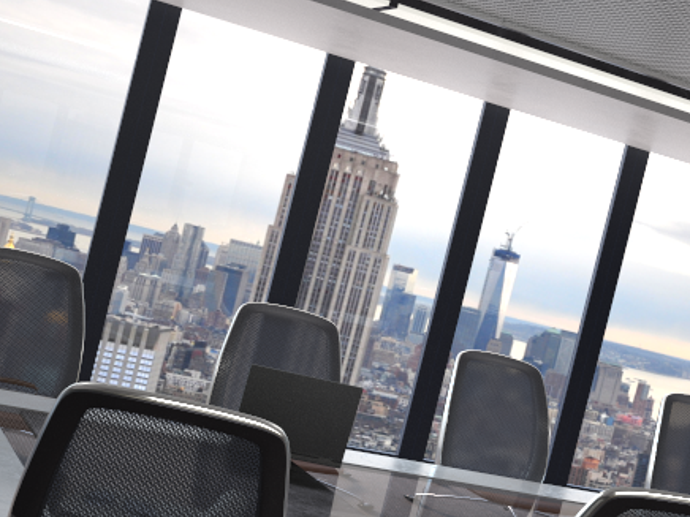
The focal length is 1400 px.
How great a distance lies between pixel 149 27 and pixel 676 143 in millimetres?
3305

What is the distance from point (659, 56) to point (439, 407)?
517cm

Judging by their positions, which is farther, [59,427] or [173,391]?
[173,391]

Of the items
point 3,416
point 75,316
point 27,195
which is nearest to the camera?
point 3,416

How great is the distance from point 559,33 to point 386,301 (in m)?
4.72

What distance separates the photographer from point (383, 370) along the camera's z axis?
9.29 metres

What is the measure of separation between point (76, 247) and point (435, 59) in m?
2.46

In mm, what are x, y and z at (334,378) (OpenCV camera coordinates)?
(-37, 453, 5301)

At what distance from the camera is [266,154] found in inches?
349

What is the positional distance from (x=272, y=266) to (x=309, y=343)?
3641 millimetres

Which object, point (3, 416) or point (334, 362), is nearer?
point (3, 416)

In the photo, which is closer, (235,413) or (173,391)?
(235,413)

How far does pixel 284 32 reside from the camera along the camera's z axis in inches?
325

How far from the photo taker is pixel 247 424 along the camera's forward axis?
2.37 metres

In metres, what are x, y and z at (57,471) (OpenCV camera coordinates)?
(-0.50, 0.37, 2.49)

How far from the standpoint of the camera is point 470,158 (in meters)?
9.34

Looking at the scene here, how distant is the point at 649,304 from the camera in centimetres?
995

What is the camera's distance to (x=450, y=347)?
942 centimetres

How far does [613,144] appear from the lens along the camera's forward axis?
971 cm

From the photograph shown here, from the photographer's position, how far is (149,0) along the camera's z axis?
8504 millimetres

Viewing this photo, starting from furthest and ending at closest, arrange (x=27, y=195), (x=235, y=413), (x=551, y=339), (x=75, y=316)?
(x=551, y=339)
(x=27, y=195)
(x=75, y=316)
(x=235, y=413)

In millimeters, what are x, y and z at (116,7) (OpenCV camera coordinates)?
(-1342, -1486, 8446)

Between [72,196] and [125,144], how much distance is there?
443 mm
